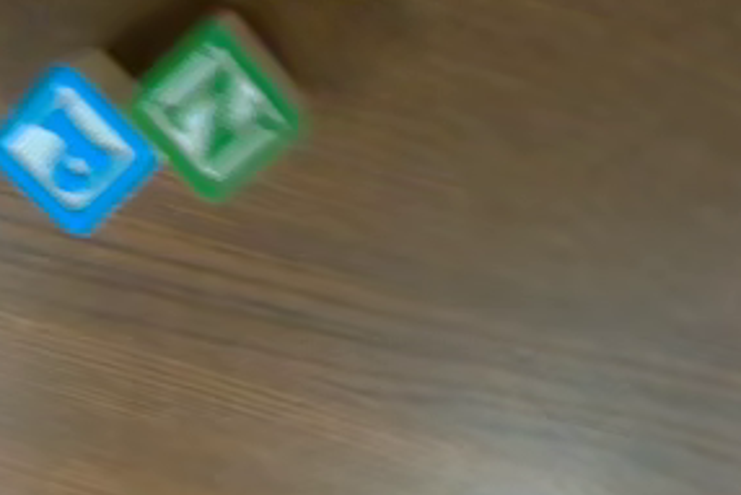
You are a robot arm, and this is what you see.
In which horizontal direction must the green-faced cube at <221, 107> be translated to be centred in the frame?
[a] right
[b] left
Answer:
[a] right
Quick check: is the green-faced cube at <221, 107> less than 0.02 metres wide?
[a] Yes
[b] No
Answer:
[b] No
